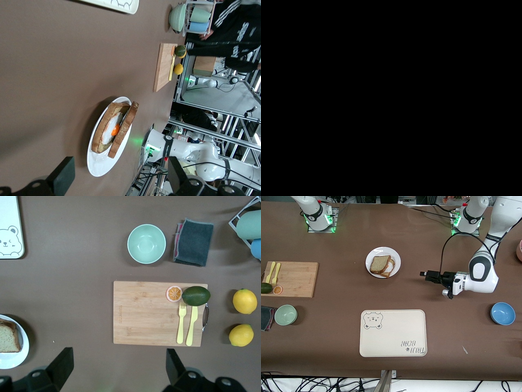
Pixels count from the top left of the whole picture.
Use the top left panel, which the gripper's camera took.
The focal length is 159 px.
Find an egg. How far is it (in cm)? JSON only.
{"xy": [115, 130], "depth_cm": 38.8}
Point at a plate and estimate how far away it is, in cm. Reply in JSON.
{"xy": [98, 165], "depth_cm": 41.9}
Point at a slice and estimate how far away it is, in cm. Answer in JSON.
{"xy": [124, 130], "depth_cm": 37.7}
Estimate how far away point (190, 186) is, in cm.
9.9
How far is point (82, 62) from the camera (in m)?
0.304
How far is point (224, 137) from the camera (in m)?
1.476
